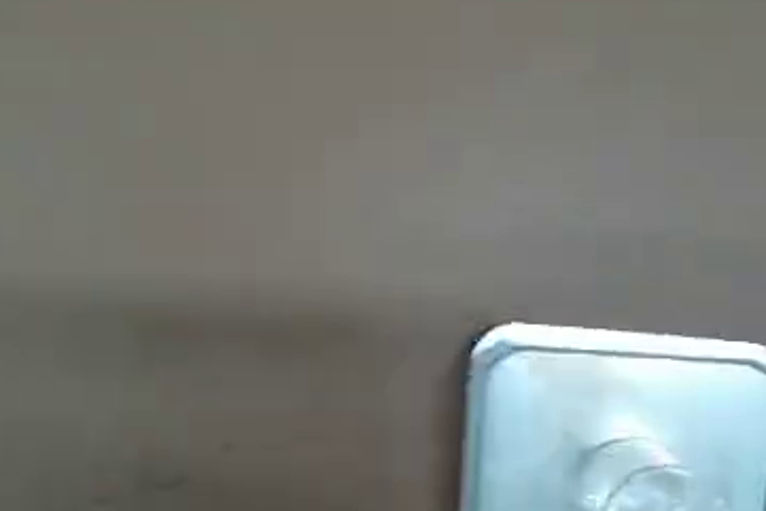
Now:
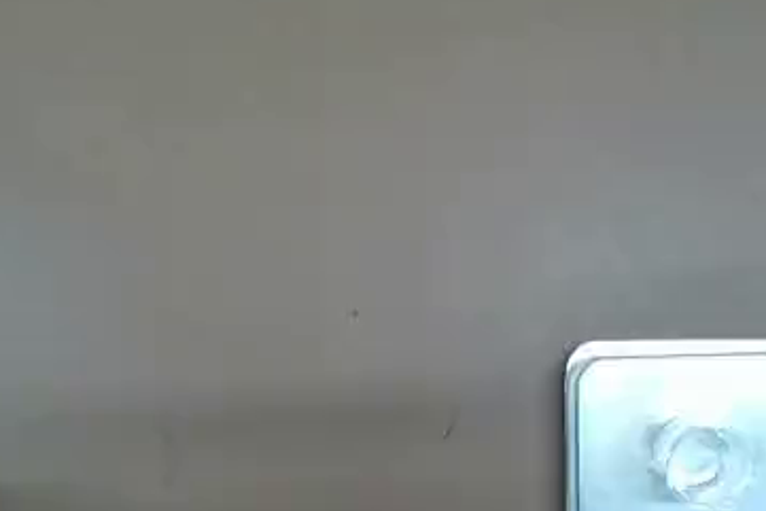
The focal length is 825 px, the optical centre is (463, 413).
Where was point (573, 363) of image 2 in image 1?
[482, 353]
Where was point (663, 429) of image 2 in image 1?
[596, 454]
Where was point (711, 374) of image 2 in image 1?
[671, 384]
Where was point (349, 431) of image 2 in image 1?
[163, 415]
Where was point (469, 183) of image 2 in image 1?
[359, 76]
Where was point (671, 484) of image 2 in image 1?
out of view
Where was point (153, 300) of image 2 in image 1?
out of view
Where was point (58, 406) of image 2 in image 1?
out of view
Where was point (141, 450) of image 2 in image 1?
out of view
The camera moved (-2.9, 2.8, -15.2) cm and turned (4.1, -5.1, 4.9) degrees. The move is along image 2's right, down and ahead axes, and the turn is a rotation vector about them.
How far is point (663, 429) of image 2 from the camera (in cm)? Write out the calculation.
In image 1: (596, 454)
Lens distortion: small
Corrected for the turn = (596, 454) rotated by (-4.1, 5.1, -4.9) degrees = (679, 500)
Disparity in y = 500 − 429 = 71 px
Pixels from centre = 500 − 413 = 87 px
Depth = (focal length × move down − pixels from centre × move ahead) ÷ disparity = (825 × 2.8 − 87 × (-15.2)) ÷ 71 = (2310 − (-1322.4)) ÷ 71 = 3632.4 ÷ 71 = 51.2 cm
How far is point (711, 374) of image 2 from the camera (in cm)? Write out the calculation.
In image 1: (671, 384)
Lens distortion: small
Corrected for the turn = (671, 384) rotated by (-4.1, 5.1, -4.9) degrees = (750, 422)
Disparity in y = 422 − 374 = 48 px
Pixels from centre = 422 − 413 = 9 px
Depth = (focal length × move down − pixels from centre × move ahead) ÷ disparity = (825 × 2.8 − 9 × (-15.2)) ÷ 48 = (2310 − (-136.8)) ÷ 48 = 2446.8 ÷ 48 = 51.0 cm
